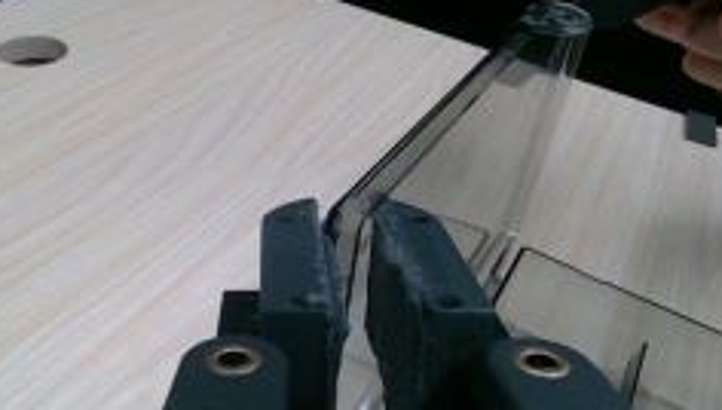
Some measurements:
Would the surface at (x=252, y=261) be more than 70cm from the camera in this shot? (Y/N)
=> N
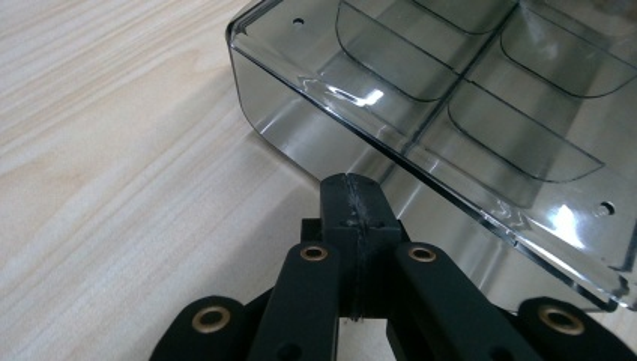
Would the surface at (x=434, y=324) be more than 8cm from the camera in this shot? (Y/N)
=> N
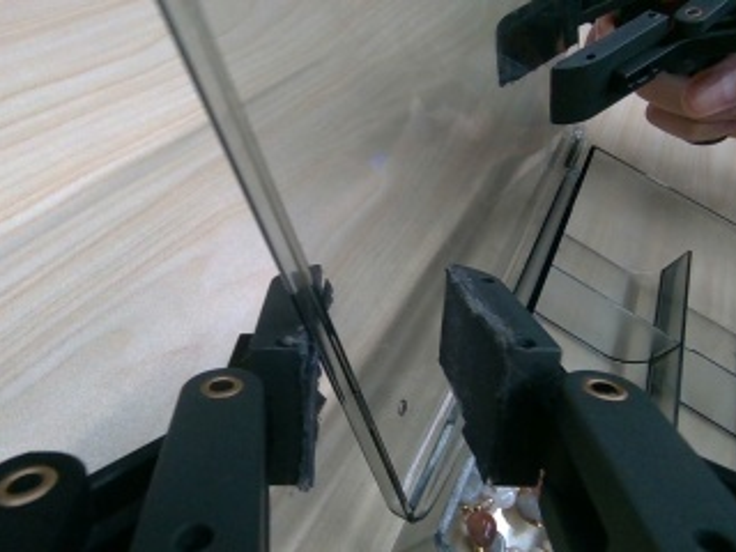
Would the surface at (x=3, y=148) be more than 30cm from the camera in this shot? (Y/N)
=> N
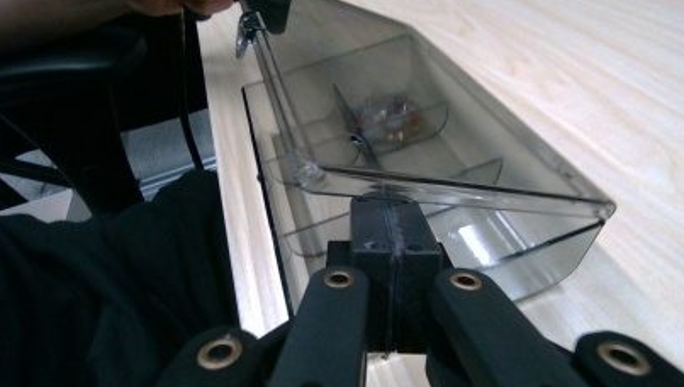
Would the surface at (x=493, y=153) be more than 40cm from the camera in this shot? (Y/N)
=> N
